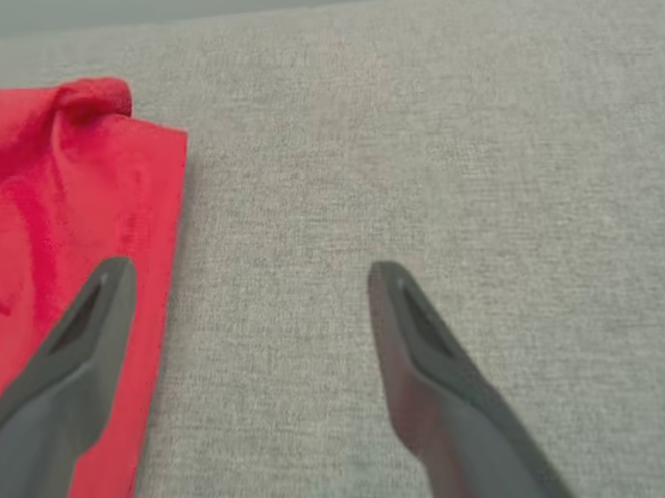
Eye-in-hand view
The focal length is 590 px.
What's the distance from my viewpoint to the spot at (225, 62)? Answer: 30.9 centimetres.
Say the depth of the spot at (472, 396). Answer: 8.2 centimetres.
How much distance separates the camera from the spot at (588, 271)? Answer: 22.4 centimetres.
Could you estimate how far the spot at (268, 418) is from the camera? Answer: 19.5 centimetres.
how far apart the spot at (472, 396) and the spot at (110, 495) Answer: 13.9 centimetres.
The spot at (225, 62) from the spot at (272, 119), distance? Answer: 5.9 centimetres.
